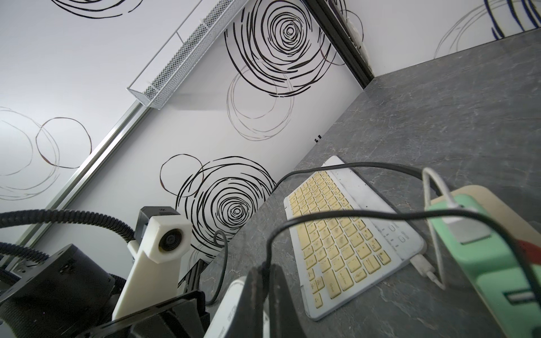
(1) Which has the larger distance to the camera, the spot at (393, 19) or the spot at (386, 256)?
Solution: The farther one is the spot at (393, 19).
(2) Give me the depth of the spot at (226, 217). In inches, please.
Solution: Approximately 23.2 inches.
(3) Can you tell how far the spot at (287, 151) is from the camera in inches?
Solution: Roughly 23.0 inches from the viewpoint.
